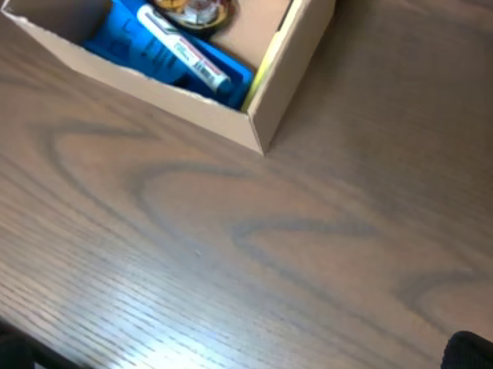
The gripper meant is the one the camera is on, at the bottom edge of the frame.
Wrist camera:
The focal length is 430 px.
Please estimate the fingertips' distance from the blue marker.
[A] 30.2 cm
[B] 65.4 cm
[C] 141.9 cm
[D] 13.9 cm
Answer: A
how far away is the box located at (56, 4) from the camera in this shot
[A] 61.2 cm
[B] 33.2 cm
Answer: B
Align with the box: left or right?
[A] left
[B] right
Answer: A
